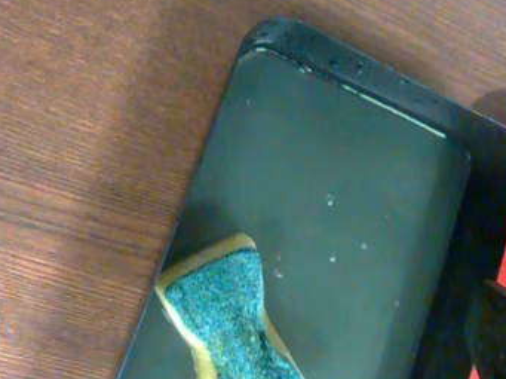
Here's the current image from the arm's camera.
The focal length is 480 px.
Query: Do you know how far the fingertips are from the sponge at (233, 326)?
Result: 6.1 in
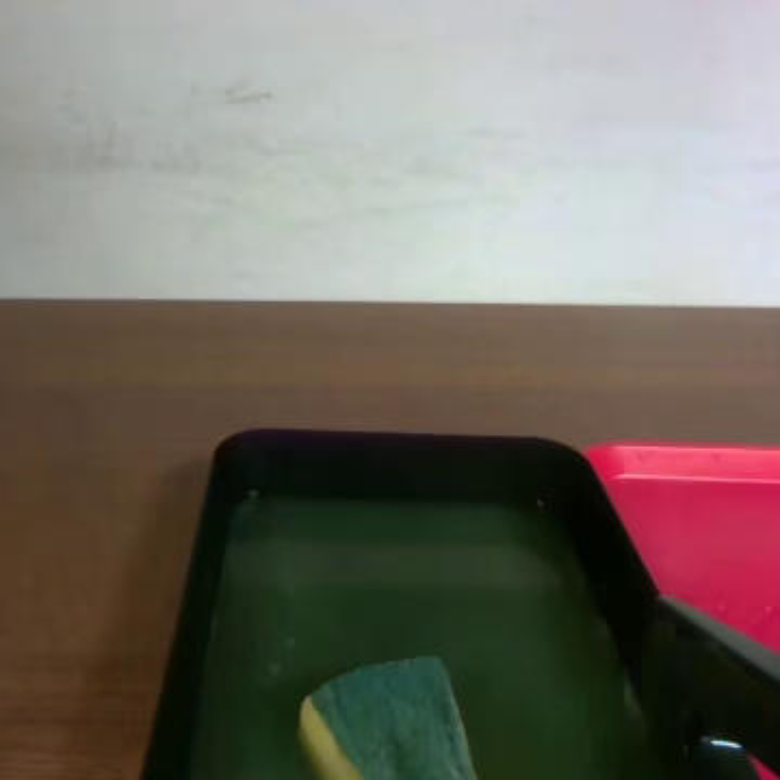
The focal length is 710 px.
Query: Do you know how far the fingertips are from the sponge?
Result: 6.6 in
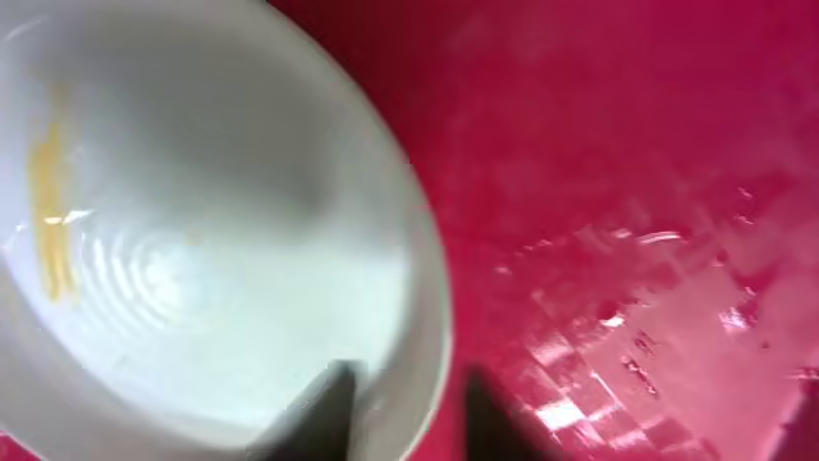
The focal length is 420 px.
Query: Do you know how far the fingertips are from the smeared plate at (192, 256)?
Result: 2.9 in
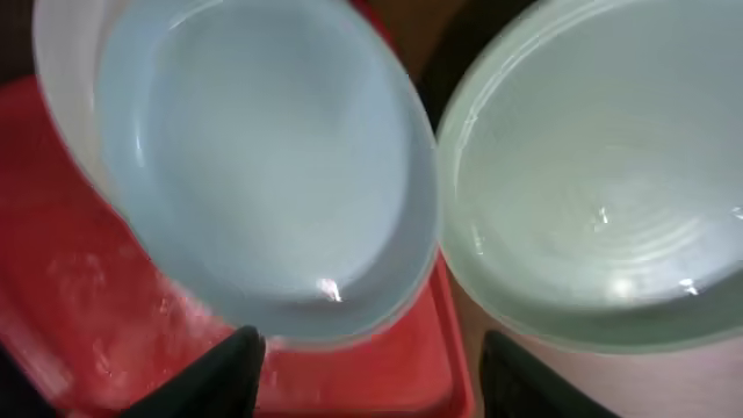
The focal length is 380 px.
Query: Do you know how far the fingertips are from the blue-green plate at (257, 174)?
Result: 5.9 in
